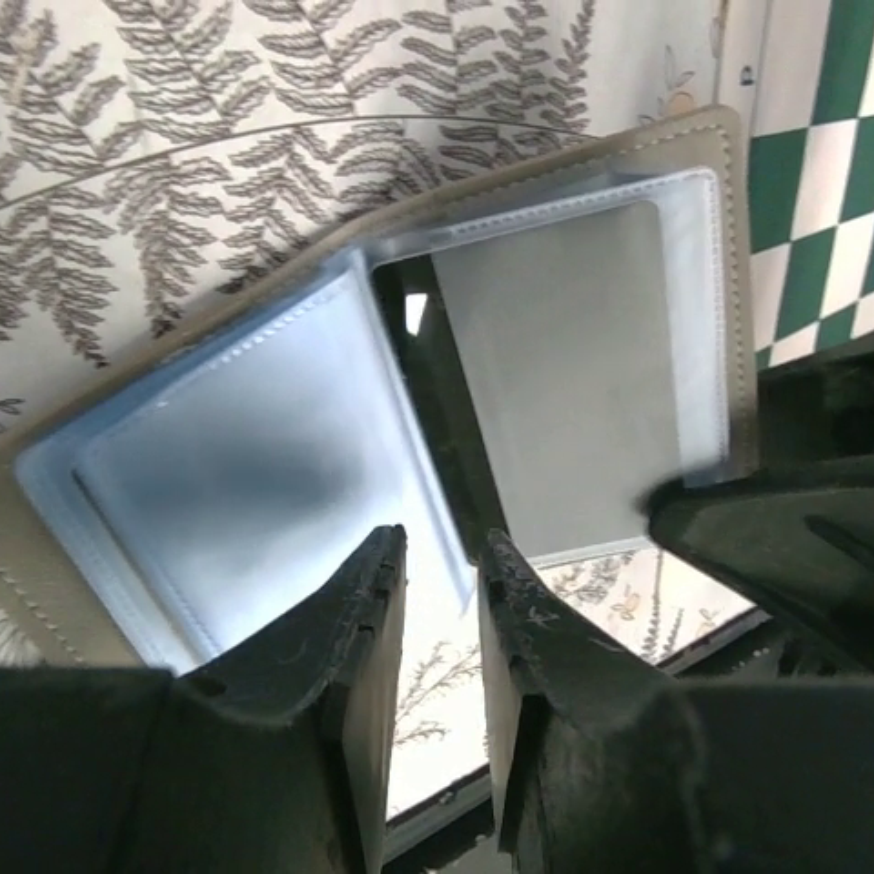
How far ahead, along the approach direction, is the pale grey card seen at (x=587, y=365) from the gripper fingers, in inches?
1.4 inches
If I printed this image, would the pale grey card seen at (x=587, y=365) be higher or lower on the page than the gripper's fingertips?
higher
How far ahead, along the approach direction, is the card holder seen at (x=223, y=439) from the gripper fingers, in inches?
0.2 inches
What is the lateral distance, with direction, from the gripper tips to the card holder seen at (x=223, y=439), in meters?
0.037 meters left
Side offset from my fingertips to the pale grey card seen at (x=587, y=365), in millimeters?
30 millimeters right
